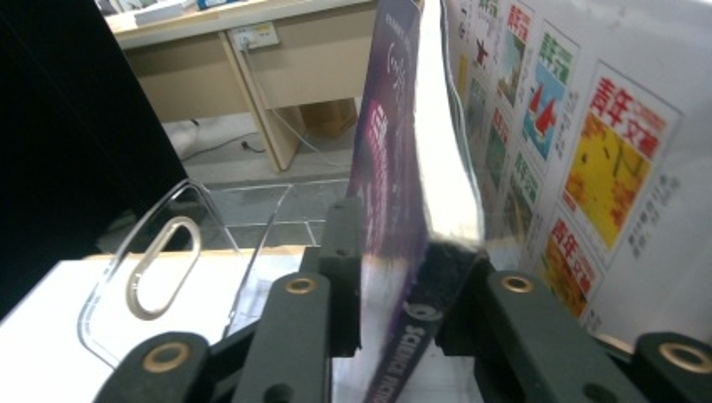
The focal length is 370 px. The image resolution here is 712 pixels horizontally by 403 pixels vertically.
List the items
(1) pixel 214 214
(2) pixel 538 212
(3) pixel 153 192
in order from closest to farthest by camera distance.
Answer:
1. (2) pixel 538 212
2. (1) pixel 214 214
3. (3) pixel 153 192

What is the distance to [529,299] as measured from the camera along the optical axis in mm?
65

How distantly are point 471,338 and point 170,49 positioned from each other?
1661mm

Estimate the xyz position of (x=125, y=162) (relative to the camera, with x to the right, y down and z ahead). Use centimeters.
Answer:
(-84.3, -14.7, 132.6)

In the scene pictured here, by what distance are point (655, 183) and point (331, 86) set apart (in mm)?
1492

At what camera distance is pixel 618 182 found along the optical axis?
0.222 ft

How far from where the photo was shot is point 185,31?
135.9 cm

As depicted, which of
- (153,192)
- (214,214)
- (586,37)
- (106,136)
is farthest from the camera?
(153,192)

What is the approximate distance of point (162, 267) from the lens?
437mm

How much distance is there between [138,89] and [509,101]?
132.0 cm

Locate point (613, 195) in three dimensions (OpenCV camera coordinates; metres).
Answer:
(0.049, -0.001, 0.070)

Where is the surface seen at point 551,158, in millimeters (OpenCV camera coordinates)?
(50, -11, 93)

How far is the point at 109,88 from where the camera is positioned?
115.0 cm

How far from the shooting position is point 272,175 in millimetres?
1736

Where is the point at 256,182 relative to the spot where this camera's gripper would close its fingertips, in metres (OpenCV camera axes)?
(-0.478, -0.101, 1.609)

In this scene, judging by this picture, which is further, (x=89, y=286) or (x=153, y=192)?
(x=153, y=192)

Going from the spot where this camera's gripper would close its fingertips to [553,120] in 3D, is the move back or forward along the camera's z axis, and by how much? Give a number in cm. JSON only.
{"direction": "back", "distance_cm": 2.3}

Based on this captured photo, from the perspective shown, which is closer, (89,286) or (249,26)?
(89,286)

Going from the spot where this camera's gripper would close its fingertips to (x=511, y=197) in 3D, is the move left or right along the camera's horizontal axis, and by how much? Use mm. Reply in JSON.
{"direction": "right", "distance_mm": 43}

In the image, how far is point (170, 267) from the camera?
43.4cm

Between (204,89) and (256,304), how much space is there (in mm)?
1413

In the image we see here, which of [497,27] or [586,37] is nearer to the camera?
[586,37]

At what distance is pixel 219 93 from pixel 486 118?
1.591 m

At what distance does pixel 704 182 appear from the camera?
1.96 inches

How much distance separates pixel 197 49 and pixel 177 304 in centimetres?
131.6

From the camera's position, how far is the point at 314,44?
53.55 inches

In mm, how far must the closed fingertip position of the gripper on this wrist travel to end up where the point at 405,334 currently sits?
46
